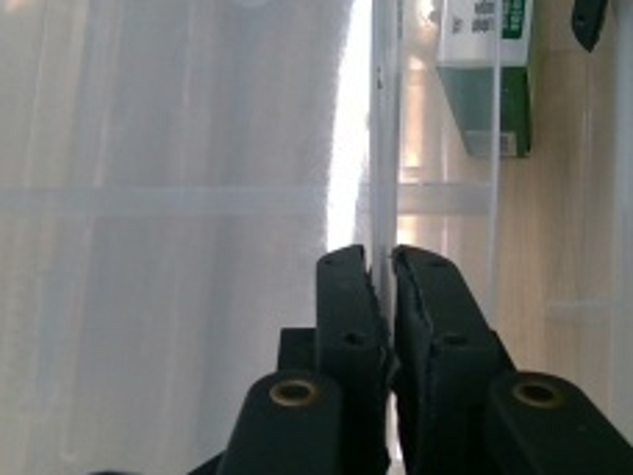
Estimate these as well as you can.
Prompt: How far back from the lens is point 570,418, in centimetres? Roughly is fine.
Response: Depth: 7 cm.

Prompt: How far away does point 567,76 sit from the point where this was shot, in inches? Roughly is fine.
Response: Somewhere near 11 in.

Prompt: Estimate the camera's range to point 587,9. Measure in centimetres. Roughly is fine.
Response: Depth: 18 cm.

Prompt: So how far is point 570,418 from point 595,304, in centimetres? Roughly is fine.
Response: They're about 20 cm apart.

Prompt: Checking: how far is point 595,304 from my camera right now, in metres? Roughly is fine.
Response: Depth: 0.25 m.

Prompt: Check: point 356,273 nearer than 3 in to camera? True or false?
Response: false

